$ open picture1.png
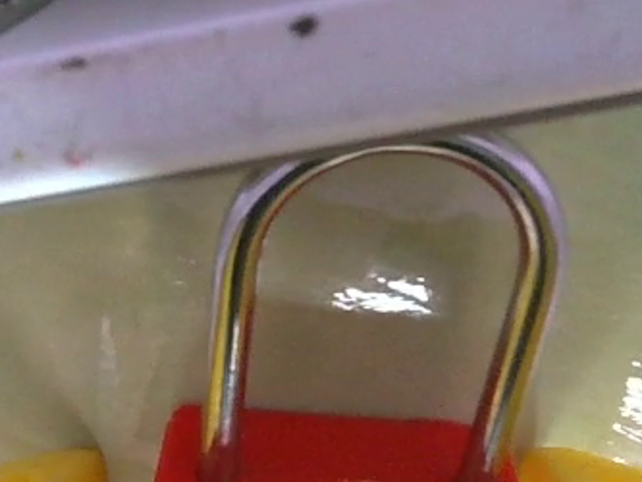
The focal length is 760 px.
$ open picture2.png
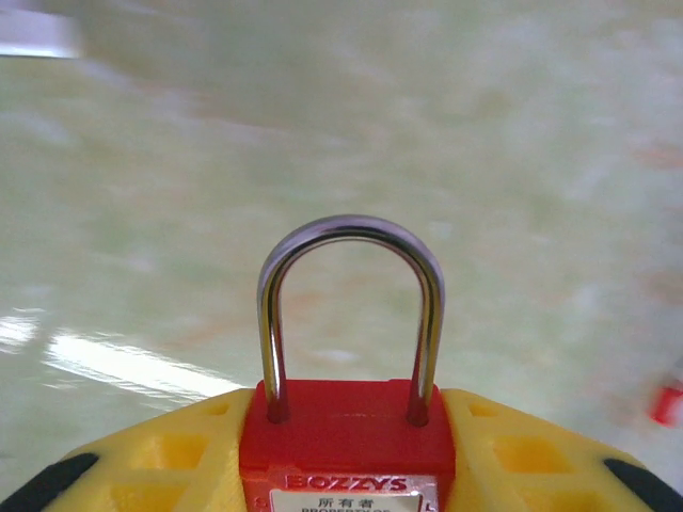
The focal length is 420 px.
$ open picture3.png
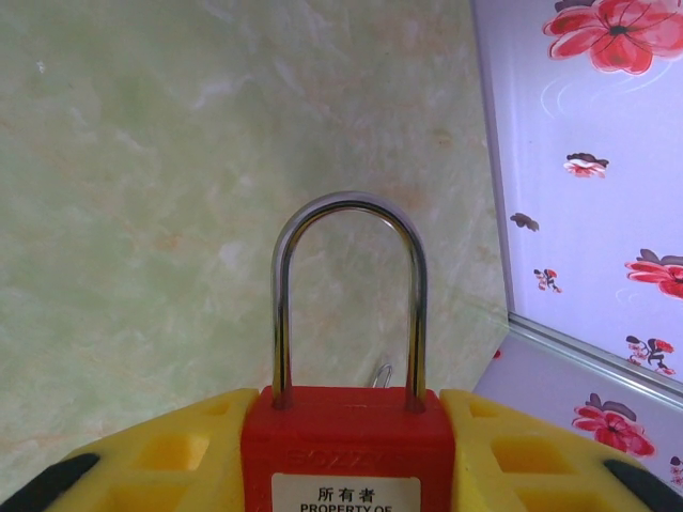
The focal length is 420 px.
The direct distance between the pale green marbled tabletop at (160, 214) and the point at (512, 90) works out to 0.39 m.
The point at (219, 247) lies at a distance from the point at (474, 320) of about 0.50 m.
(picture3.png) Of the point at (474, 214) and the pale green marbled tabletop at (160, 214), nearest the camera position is the pale green marbled tabletop at (160, 214).
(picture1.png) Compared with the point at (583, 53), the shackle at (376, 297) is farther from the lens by 0.04 m.
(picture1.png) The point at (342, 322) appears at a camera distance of 0.08 m.
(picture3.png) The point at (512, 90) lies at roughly 0.45 m from the camera.
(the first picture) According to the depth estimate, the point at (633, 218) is 0.08 m from the camera.
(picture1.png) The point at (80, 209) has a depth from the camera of 0.07 m.
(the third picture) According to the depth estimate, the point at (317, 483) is 0.07 m from the camera.
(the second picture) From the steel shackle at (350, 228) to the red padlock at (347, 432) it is 0.04 m.
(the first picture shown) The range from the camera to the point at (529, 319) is 0.07 m.
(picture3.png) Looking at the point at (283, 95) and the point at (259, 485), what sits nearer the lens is the point at (259, 485).
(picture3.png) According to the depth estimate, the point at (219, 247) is 0.26 m from the camera.
